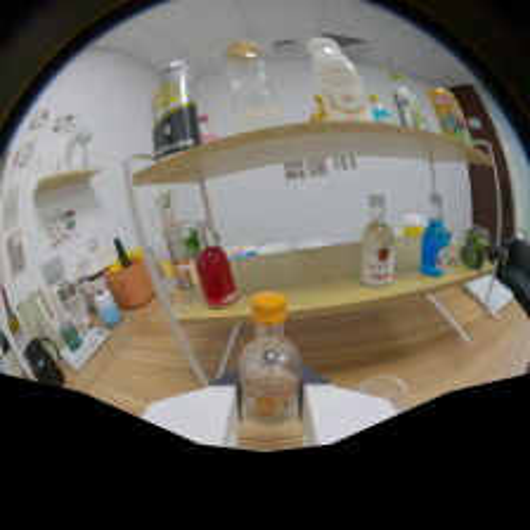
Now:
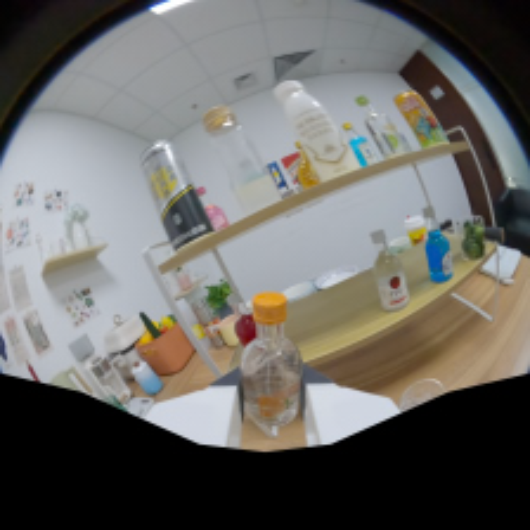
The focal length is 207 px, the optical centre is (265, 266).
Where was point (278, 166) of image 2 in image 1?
hidden
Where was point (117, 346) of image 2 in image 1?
[86, 272]
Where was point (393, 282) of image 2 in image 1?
[381, 254]
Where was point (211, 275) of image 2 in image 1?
[196, 217]
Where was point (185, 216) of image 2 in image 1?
[177, 128]
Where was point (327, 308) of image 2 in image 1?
[302, 267]
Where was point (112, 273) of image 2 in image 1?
[99, 197]
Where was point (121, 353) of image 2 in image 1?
[89, 279]
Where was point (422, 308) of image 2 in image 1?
[405, 294]
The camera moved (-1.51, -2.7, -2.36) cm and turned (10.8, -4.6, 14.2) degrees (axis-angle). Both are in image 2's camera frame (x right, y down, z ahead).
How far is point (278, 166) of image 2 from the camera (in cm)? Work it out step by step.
Same point in image 1: hidden, so can't triangulate
Estimated depth ≈ 184.3 cm
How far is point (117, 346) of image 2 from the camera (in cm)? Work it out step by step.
Same point in image 1: (86, 272)
Lens distortion: too large to triangulate
Estimated depth ≈ 60.9 cm
